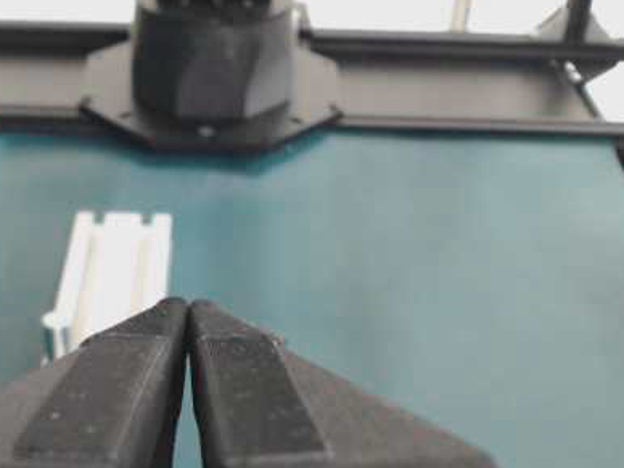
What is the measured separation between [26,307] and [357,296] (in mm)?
208

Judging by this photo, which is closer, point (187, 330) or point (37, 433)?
point (37, 433)

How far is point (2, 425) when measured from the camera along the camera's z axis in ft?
0.335

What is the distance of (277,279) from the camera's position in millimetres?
664

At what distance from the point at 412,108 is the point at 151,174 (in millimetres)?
252

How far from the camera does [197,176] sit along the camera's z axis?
77.5cm

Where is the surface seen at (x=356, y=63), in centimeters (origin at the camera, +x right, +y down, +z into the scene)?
(4.1, -16.1, 98.3)

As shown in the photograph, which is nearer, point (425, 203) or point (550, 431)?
point (550, 431)

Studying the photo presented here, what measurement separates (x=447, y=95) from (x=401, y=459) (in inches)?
33.57

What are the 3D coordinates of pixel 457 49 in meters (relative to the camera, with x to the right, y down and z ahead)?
(0.138, -0.177, 1.008)

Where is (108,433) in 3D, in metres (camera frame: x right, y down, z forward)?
(-0.021, 0.020, 0.102)

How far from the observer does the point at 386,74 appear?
0.963 metres

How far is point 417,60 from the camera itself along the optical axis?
1.002m

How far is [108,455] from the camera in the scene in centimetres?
9.7

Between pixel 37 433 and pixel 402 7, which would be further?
pixel 402 7

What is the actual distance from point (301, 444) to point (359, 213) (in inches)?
25.55

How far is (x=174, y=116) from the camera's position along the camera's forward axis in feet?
2.622

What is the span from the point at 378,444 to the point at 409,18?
1.739 m

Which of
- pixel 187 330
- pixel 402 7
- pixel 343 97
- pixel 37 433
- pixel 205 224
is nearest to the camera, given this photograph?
pixel 37 433

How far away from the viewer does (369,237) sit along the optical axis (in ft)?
2.354

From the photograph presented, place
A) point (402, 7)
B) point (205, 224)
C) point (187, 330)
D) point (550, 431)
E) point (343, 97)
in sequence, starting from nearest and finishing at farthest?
point (187, 330) < point (550, 431) < point (205, 224) < point (343, 97) < point (402, 7)

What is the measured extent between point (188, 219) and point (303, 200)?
8.9 centimetres

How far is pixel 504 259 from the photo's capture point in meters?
0.705
